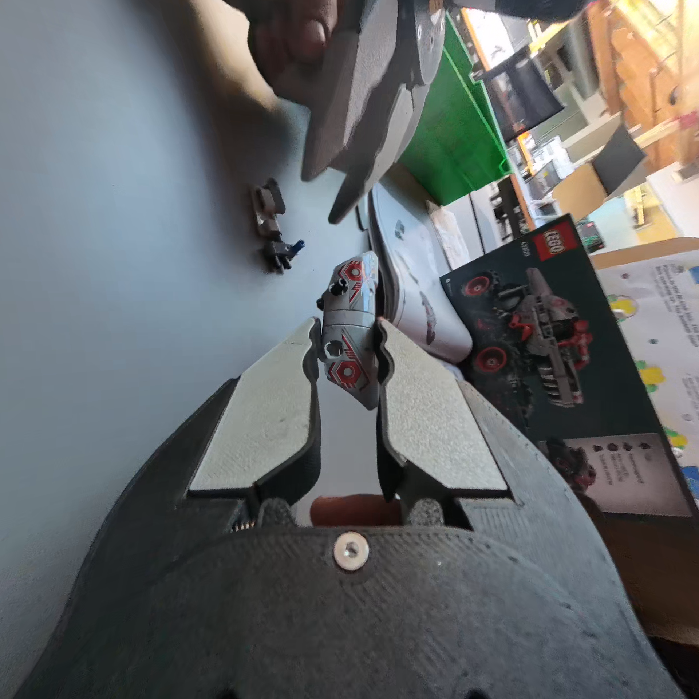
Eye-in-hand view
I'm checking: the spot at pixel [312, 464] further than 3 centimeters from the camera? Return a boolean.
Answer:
true
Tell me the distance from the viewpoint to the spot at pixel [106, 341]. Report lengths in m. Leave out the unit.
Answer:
0.113
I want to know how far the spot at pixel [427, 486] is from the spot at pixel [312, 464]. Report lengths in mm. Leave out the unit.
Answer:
28
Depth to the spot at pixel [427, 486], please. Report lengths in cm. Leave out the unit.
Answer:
6.5
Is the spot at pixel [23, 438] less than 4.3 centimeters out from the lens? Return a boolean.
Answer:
false
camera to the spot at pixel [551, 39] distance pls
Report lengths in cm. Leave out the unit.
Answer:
489.5
